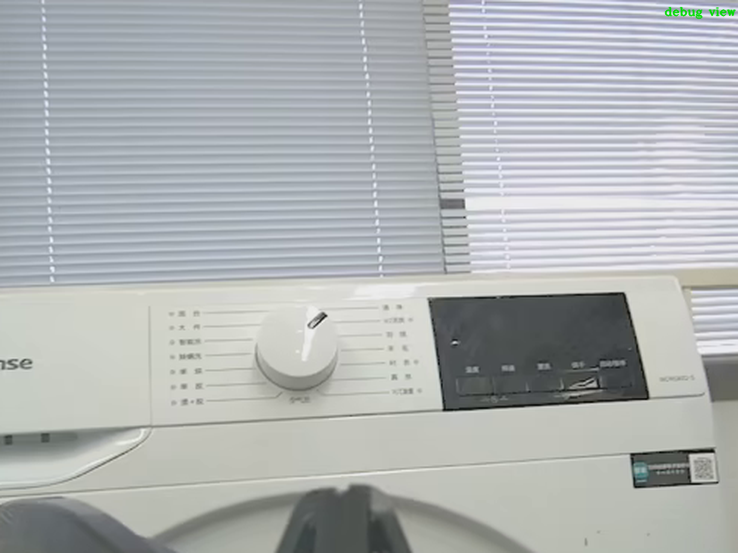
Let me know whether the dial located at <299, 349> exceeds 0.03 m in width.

yes

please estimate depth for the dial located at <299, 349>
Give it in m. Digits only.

0.479

